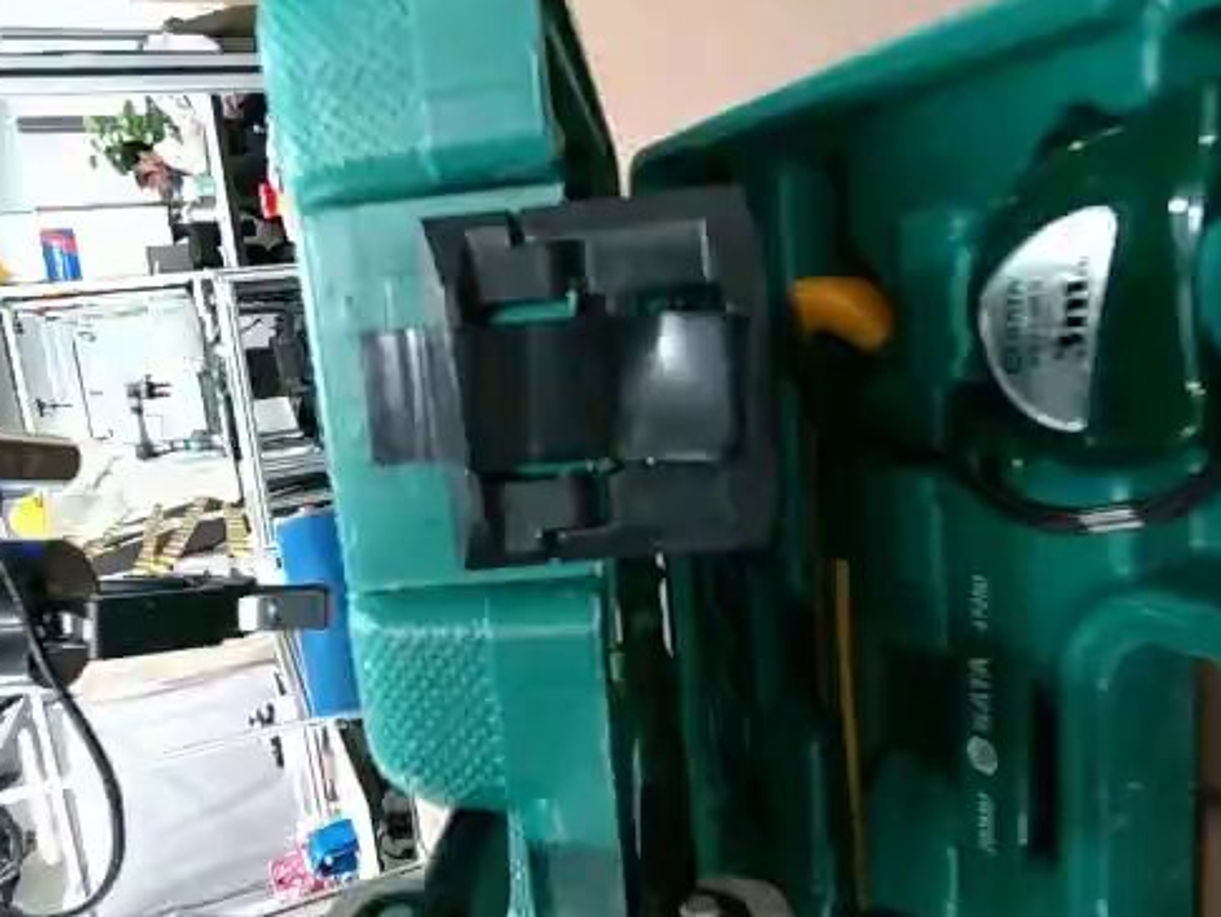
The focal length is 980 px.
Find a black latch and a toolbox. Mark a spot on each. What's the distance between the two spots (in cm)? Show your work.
Black latch: at (594, 378), depth ≈ 11.2 cm
Toolbox: at (822, 501), depth ≈ 29.3 cm
Difference across the image ≈ 6.5 cm
Depth difference = 29.3 − 11.2 = 18.1 cm
Total distance = √(difference across the image² + depth difference²) = √(6.5² + 18.1²) = 19.2 cm
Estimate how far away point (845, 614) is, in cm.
29.0
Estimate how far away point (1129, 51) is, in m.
0.181
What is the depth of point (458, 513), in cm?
11.7
